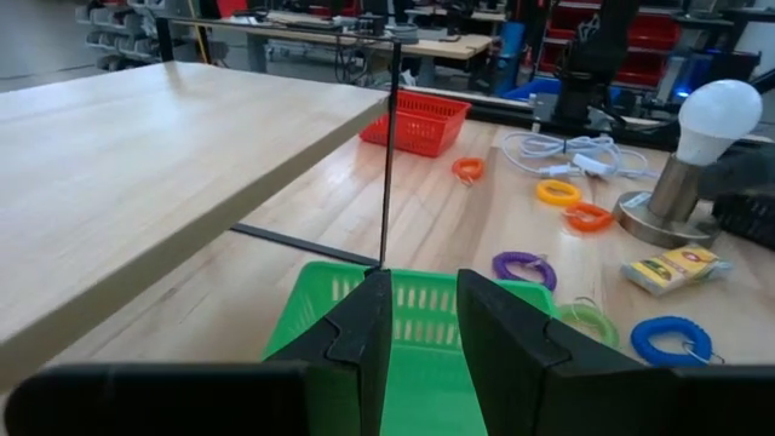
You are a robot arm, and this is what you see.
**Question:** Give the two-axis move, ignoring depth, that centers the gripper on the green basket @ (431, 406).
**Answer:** Right by 1.4 cm; down by 13.1 cm

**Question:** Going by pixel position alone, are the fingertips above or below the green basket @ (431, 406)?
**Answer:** Above

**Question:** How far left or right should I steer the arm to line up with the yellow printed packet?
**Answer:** Right by 24.6 cm

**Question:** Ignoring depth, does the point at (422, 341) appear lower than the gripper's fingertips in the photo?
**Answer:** Yes

